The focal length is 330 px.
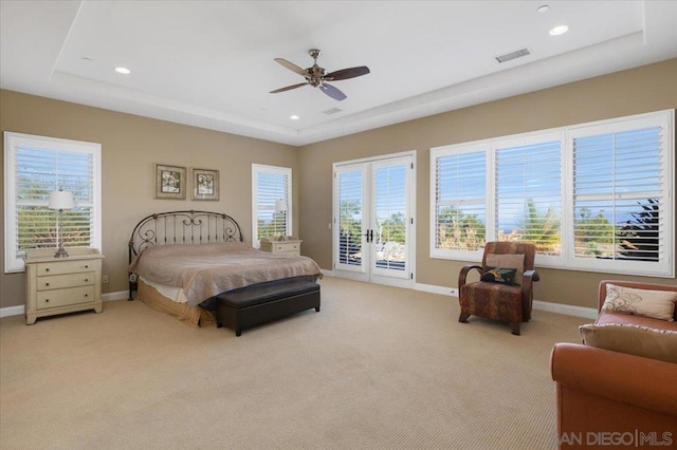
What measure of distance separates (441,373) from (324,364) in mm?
1011

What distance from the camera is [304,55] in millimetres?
3869

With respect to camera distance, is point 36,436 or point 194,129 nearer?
point 36,436

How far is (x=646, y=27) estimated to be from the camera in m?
3.16

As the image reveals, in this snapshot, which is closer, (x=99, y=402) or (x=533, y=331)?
(x=99, y=402)

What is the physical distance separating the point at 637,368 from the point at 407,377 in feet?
5.61

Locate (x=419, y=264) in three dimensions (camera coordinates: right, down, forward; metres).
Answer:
(1.44, 0.71, 5.95)

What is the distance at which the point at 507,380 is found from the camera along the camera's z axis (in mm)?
2686

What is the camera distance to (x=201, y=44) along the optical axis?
3596 mm

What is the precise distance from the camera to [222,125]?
619cm

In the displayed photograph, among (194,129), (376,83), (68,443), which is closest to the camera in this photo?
(68,443)

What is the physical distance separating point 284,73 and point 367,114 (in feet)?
6.83

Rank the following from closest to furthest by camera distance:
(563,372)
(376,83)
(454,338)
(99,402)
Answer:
(563,372)
(99,402)
(454,338)
(376,83)

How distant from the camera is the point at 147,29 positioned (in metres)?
3.29

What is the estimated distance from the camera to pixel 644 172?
3.90m

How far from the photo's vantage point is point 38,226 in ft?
15.3

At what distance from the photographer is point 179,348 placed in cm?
337

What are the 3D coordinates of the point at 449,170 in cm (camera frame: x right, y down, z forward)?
(185, -91, 557)

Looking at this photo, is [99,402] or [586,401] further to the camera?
[99,402]

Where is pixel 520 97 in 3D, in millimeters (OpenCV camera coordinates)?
(2632, -1839, 4812)

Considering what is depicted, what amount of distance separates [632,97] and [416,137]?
2.91m

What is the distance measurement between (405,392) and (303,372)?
873mm

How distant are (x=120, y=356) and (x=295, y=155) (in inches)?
229
